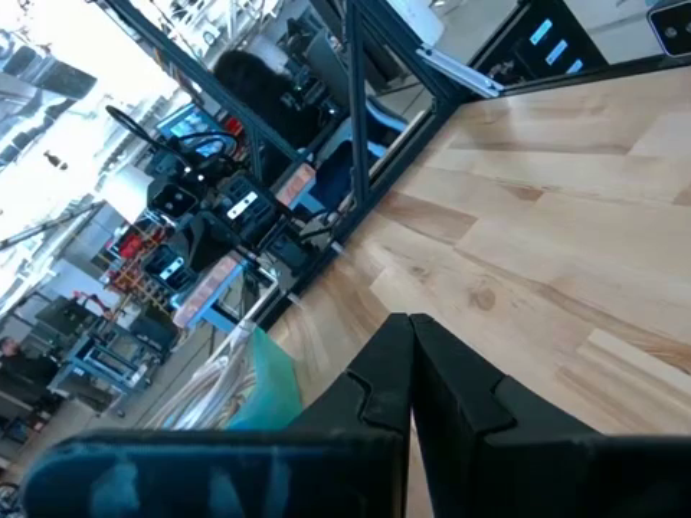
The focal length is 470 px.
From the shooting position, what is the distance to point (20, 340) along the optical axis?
469.2 cm

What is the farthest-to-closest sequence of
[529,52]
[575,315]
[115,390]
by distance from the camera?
1. [115,390]
2. [529,52]
3. [575,315]

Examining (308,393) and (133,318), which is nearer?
(308,393)

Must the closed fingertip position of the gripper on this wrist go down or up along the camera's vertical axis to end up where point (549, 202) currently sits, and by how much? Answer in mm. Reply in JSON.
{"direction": "up", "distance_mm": 69}

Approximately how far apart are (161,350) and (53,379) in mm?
1024

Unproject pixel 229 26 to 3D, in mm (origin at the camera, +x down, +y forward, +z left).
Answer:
(-2104, 4279, 1041)

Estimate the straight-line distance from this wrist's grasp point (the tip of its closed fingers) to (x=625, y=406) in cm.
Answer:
17.9

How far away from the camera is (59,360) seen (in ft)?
15.749

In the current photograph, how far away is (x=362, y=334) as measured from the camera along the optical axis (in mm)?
503

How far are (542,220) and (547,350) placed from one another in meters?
0.134

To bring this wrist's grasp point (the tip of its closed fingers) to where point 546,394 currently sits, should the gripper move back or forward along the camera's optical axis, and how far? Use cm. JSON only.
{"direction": "forward", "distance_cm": 15.9}

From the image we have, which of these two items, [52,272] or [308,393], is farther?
[52,272]

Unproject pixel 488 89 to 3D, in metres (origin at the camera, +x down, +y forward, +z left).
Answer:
(-0.242, 0.657, -0.206)

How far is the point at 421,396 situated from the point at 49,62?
200.03 inches

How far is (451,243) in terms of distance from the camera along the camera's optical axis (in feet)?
1.565

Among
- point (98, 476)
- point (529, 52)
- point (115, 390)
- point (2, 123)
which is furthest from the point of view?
point (115, 390)

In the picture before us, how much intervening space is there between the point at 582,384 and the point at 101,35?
204.57 inches

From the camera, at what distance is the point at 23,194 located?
15.181 feet

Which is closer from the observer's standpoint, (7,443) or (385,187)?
(385,187)

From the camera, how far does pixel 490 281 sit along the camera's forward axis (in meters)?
0.384

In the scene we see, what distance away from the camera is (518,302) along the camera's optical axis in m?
0.339

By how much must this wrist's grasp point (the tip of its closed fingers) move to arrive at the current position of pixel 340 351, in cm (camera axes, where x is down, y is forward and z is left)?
(8.3, 41.0, 2.1)

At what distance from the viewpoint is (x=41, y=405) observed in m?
4.725

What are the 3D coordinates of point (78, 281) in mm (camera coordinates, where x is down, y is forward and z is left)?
(227, 4829, 2684)

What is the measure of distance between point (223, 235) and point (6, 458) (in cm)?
541.6

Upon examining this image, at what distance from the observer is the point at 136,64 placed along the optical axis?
453.9cm

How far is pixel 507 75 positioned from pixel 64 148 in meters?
5.000
